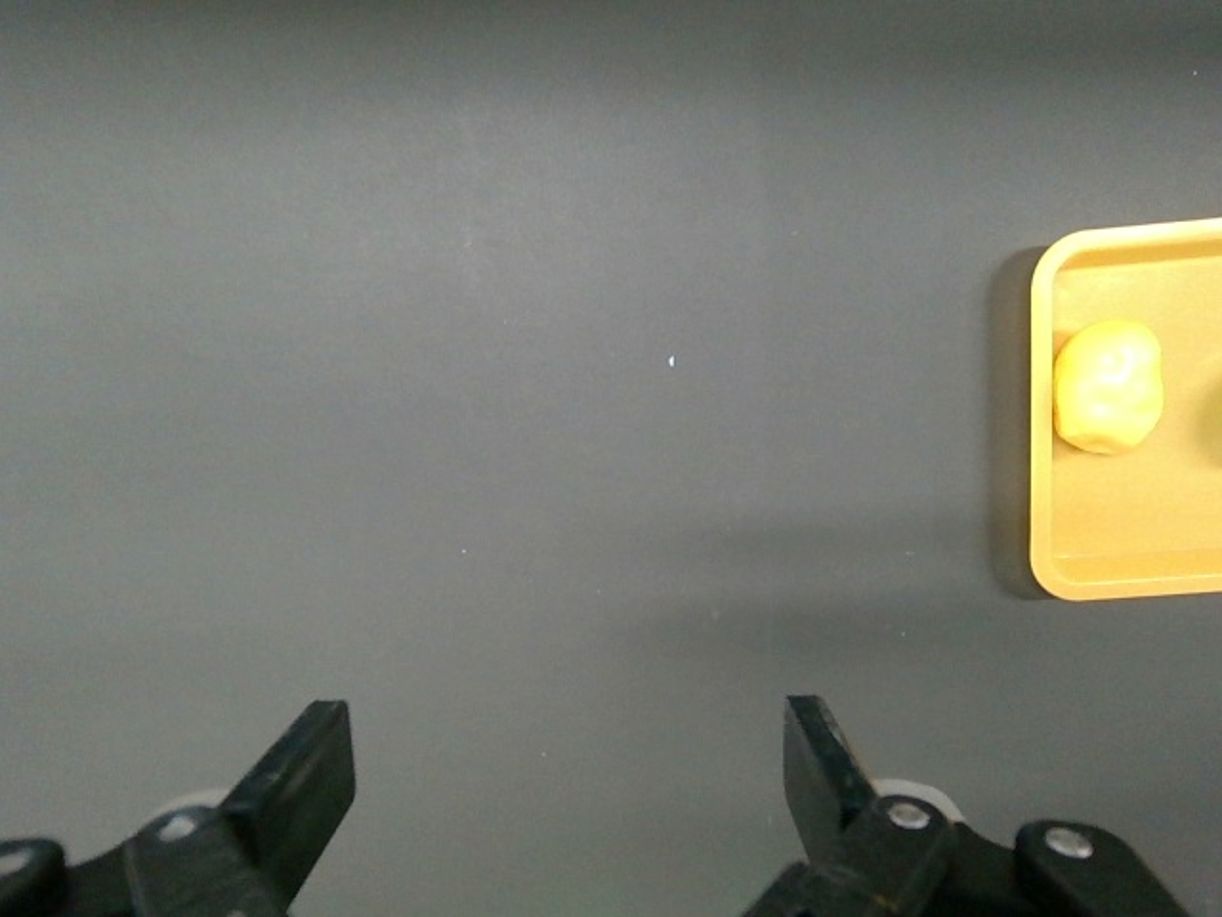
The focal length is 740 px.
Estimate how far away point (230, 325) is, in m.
0.554
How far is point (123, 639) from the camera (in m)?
0.597
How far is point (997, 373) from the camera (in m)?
0.539
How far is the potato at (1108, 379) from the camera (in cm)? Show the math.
Real size ≈ 9.0 cm
Endpoints: (1108, 321), (1108, 453)
Size in pixels = 453 - 321 = 132 px
Depth = focal length * real size / size in pixels = 740 * 9.0 / 132 = 50.5 cm
